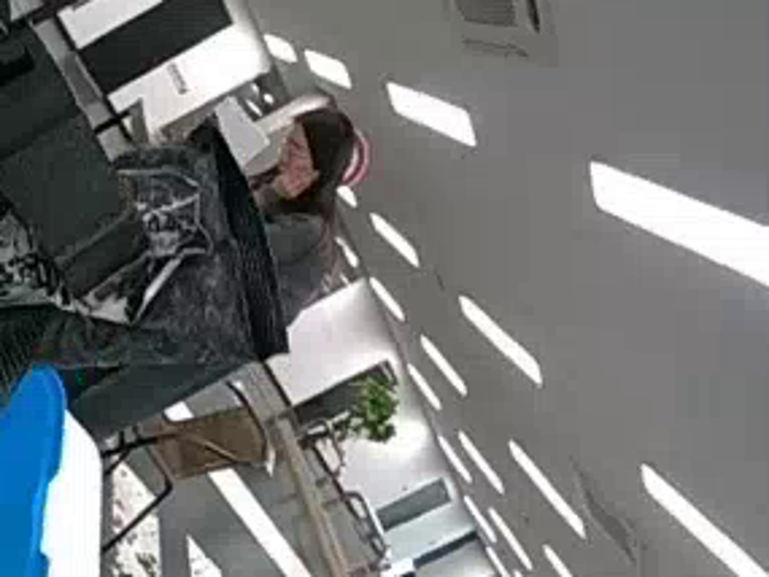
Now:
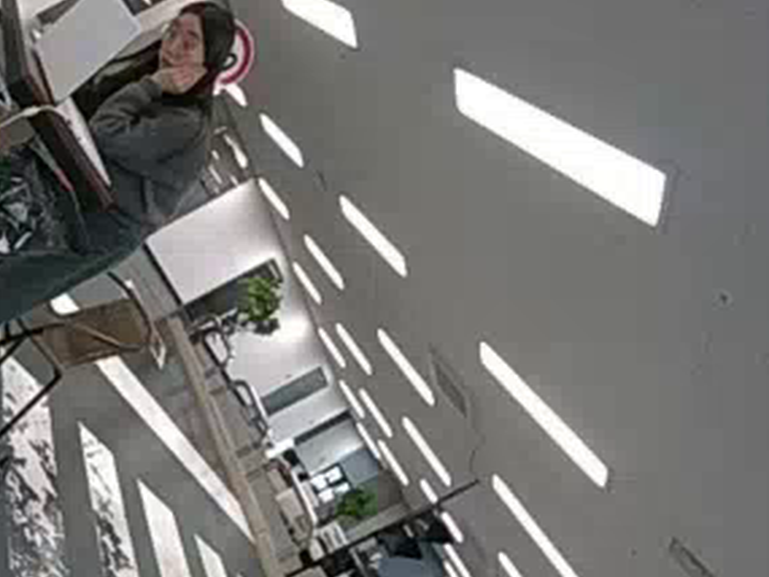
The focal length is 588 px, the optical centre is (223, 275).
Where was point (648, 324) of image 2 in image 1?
out of view
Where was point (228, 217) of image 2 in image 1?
[338, 316]
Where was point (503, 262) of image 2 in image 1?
[665, 374]
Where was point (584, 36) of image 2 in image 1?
[754, 122]
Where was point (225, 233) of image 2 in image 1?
[335, 332]
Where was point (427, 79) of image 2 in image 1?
[559, 177]
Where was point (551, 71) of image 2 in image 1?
[713, 162]
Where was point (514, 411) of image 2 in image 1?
[695, 554]
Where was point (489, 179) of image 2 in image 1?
[640, 279]
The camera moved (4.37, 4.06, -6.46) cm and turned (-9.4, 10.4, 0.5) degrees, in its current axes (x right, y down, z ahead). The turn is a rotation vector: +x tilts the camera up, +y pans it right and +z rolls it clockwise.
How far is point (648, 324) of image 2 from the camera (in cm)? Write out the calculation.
Same point in image 1: out of view, so can't triangulate
Depth ≈ 263.2 cm
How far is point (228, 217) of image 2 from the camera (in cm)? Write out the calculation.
Same point in image 1: (338, 316)
Lens distortion: small
With the camera's turn undone = (338, 316) rotated by (9.4, -10.4, -0.5) degrees = (230, 219)
Disparity in x = 230 - 228 = 2 px, too small to triangulate
Depth ≈ 760.6 cm
